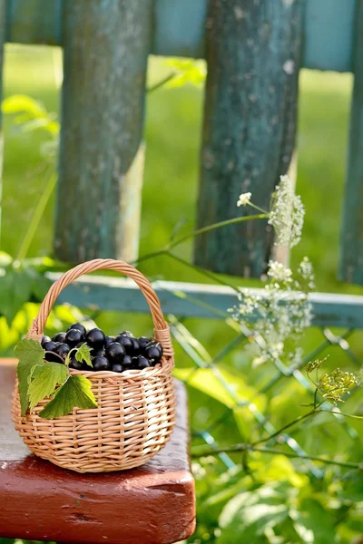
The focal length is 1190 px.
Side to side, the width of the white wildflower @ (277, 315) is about 7 cm.
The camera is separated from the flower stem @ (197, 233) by 120 cm.
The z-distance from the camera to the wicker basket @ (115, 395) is 96 cm.
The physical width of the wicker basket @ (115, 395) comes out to 13 cm.
